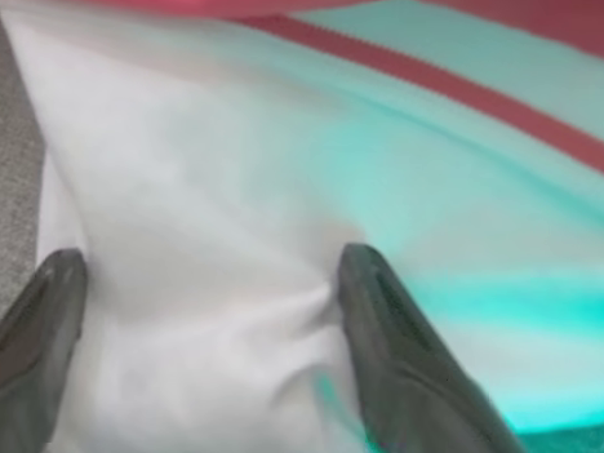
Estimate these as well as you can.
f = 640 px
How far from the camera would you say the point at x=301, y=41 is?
4.0 in.

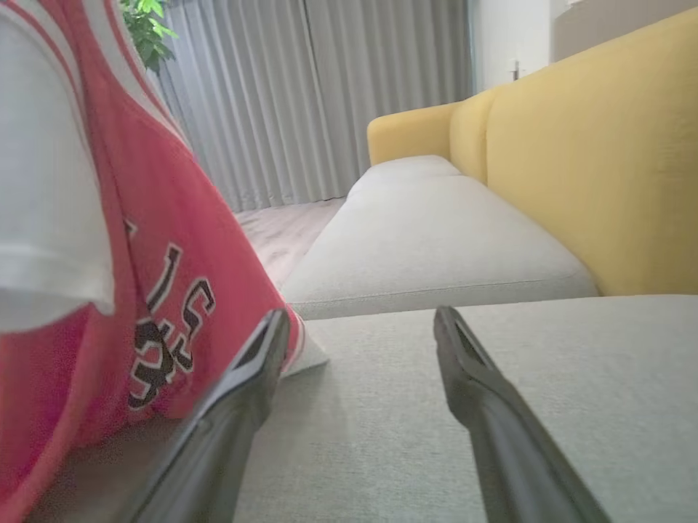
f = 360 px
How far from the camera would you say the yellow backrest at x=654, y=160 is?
18.4 in.

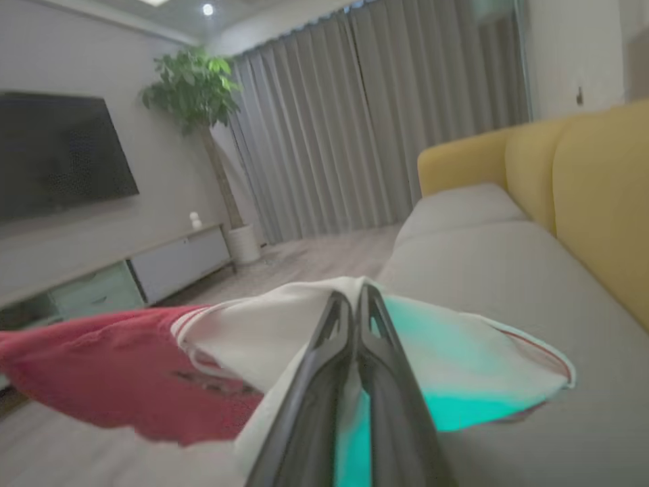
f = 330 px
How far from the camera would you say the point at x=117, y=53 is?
109.6 in.

